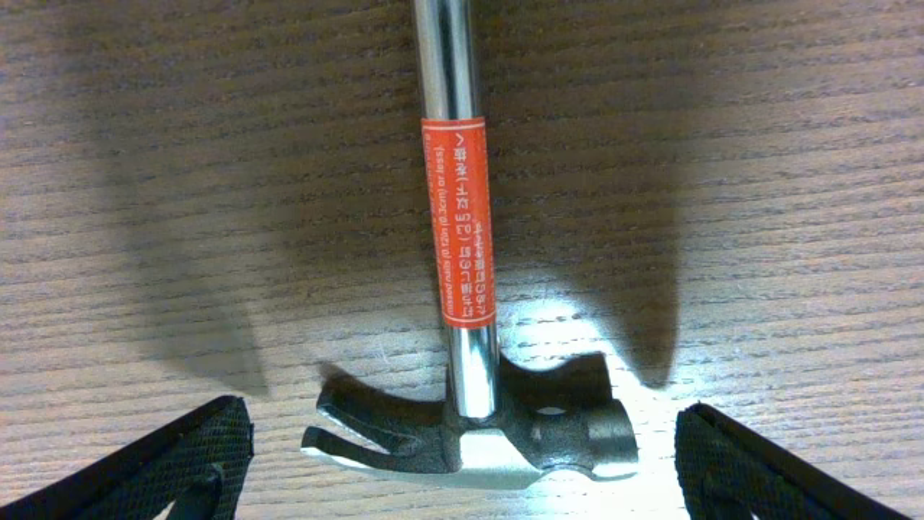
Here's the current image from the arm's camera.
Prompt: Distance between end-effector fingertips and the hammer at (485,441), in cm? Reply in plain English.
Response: 0.7 centimetres in a straight line.

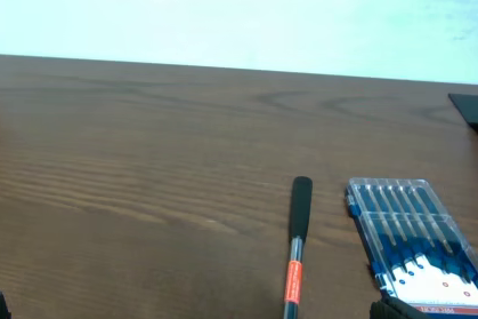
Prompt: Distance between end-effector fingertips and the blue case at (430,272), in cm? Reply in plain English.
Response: 24.3 centimetres in a straight line.

